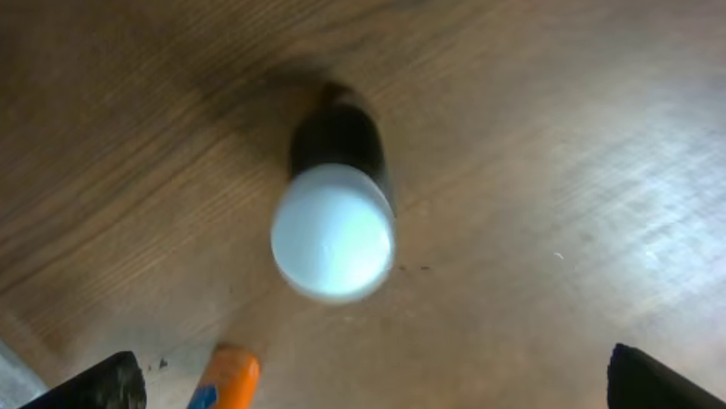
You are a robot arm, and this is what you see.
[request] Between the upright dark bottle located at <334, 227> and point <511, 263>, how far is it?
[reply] 15.1 cm
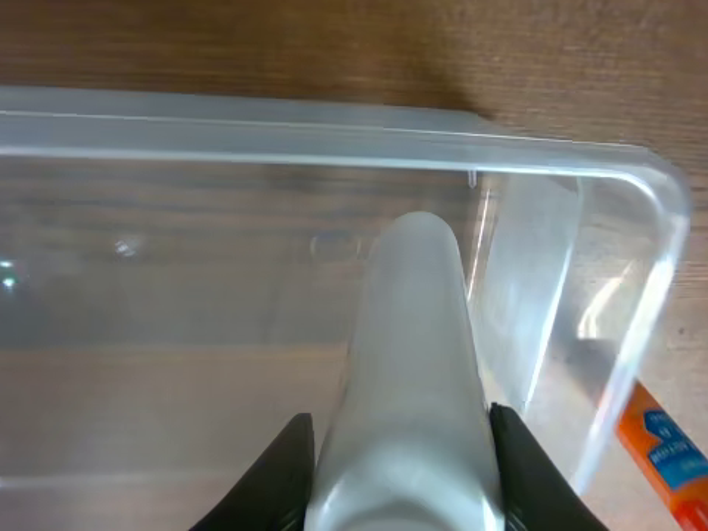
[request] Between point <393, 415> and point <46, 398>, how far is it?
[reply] 22.7 cm
